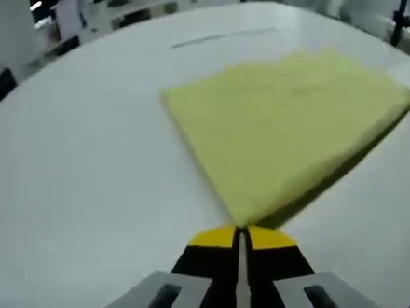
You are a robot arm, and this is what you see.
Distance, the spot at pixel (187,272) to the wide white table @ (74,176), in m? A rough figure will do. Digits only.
0.19
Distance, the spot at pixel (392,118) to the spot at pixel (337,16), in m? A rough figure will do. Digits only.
3.80
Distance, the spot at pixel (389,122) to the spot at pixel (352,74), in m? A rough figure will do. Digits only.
0.12
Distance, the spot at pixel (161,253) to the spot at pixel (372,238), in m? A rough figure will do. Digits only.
0.16
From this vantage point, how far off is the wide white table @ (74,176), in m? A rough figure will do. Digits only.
0.19
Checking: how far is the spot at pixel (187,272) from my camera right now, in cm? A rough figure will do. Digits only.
7
